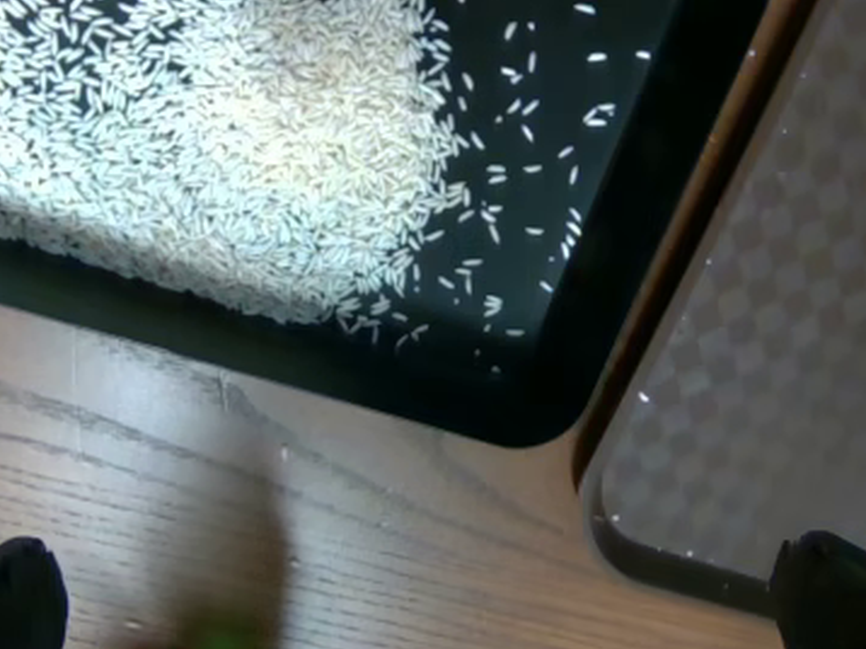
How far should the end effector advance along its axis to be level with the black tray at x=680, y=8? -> 0.218 m.
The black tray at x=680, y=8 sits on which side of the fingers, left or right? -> Going by the photo, right.
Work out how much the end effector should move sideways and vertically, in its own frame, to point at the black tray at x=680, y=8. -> Go 0.093 m right and 0.043 m up.
